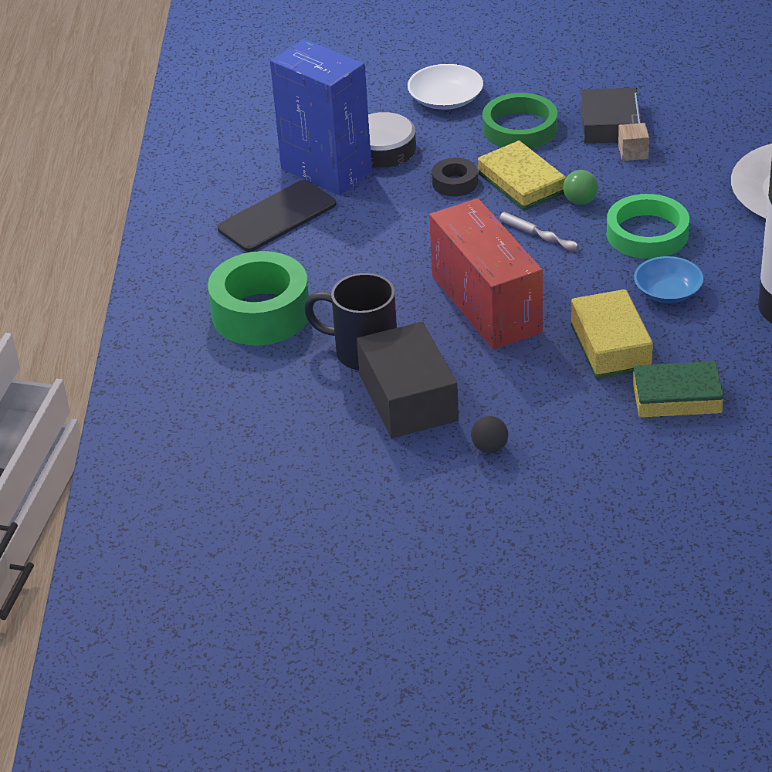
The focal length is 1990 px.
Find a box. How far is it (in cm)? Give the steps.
Position in the image: (607, 113)
Opposite edges: (581, 116), (639, 114)
Apparent span = √((639 - 581)² + (116 - 114)²) = 58 px
True span ≈ 7.4 cm
Depth = focal length × true span / apparent span = 1990 × 7.4 / 58 = 253.9 cm
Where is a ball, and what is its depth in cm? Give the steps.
Position in the image: (580, 187)
Opposite edges: (563, 187), (597, 187)
Apparent span = 597 - 563 = 34 px
True span ≈ 4.1 cm
Depth = focal length × true span / apparent span = 1990 × 4.1 / 34 = 240.0 cm
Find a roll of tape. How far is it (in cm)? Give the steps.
Position in the image: (642, 243)
Opposite edges: (607, 226), (689, 226)
Apparent span = 689 - 607 = 82 px
True span ≈ 9.7 cm
Depth = focal length × true span / apparent span = 1990 × 9.7 / 82 = 235.4 cm
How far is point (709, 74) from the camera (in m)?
2.67
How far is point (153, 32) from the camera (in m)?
4.39
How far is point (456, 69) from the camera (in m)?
2.67
